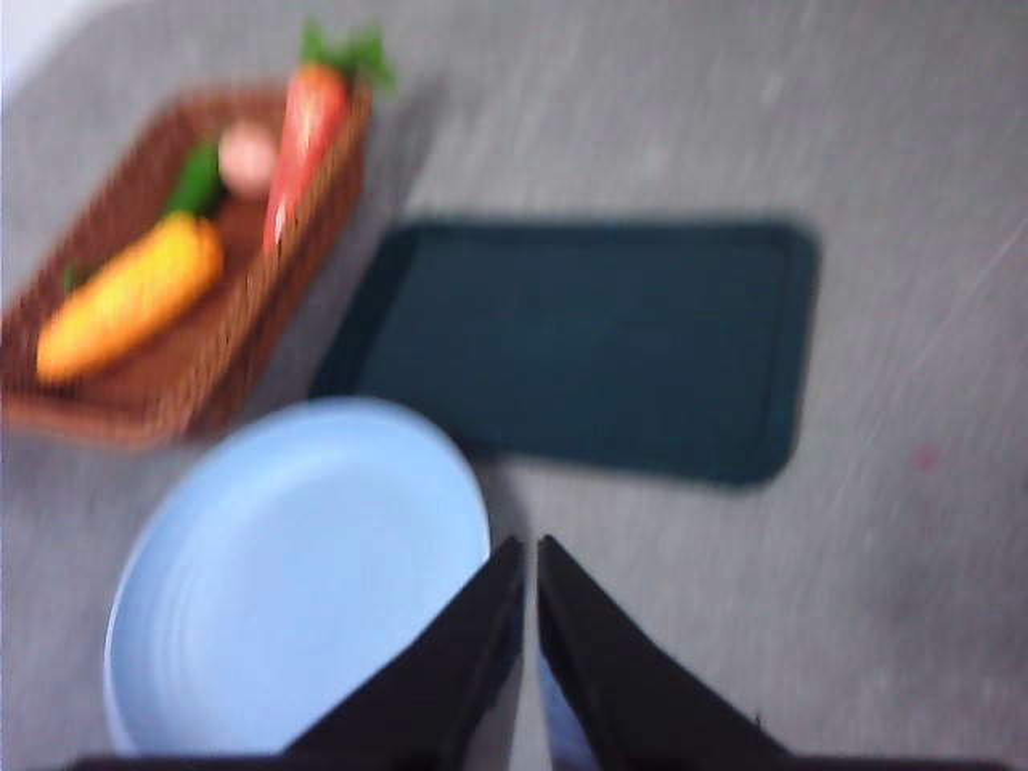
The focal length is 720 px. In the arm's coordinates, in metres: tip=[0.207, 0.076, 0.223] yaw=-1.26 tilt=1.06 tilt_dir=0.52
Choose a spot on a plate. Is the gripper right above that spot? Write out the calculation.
Plate: pixel (289, 577)
Going straight down, the gripper lands at: (708, 768)
Gap right in the picture ≈ -0.196 m
Gap up in the picture ≈ 0.093 m
Picture right, in the arm's axes = (cos(yaw), sin(yaw)) = (cos(-1.26), sin(-1.26)) = (0.306, -0.952)
Picture up, in the arm's axes = (-sin(yaw), cos(yaw)) = (0.952, 0.306)
Move = gap right × picture right + gap up × picture up = -0.196 × (0.306, -0.952) + 0.093 × (0.952, 0.306) = (0.029, 0.215) m
Goal = tip + move = (0.207, 0.076) + (0.029, 0.215) = (0.236, 0.291) m
Length of the move = √(0.029² + 0.215²) = 0.217 m
Lined up (within 0.02 m)? 0.217 ≥ 0.02, so no
